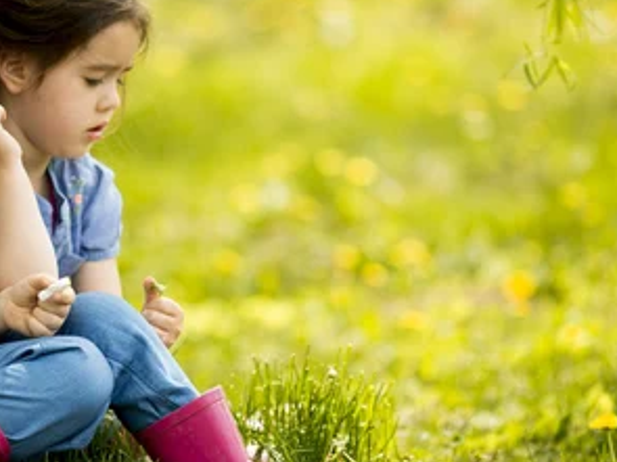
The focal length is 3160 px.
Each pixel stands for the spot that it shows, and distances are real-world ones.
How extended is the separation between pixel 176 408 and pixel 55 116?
0.70 m

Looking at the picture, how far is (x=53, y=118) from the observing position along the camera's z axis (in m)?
5.80

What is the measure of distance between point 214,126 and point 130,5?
24.0 ft

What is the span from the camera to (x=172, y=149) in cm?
1286

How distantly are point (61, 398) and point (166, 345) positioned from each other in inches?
36.5

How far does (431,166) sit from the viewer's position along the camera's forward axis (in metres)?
12.4

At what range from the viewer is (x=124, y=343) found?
5.43 m

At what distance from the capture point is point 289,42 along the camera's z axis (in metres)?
15.0

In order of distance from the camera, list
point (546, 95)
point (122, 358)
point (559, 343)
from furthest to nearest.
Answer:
point (546, 95)
point (559, 343)
point (122, 358)

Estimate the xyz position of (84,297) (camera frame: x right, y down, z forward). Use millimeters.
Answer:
(-396, 118, 5582)

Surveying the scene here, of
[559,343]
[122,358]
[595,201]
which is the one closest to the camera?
[122,358]

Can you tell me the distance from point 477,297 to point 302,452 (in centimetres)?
416

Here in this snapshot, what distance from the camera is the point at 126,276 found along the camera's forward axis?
1023 centimetres

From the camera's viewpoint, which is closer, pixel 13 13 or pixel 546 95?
pixel 13 13

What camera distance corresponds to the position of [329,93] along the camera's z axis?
13.8 meters

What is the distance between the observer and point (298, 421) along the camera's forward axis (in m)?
5.95

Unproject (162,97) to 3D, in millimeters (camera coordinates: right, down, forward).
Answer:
(-631, -577, 13607)

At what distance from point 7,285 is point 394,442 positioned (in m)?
1.06

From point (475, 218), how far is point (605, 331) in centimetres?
247

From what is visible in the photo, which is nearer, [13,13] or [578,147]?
[13,13]

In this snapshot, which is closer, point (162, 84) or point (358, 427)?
point (358, 427)

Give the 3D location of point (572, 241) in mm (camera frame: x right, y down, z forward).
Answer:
(899, 36, 10796)

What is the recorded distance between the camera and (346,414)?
234 inches
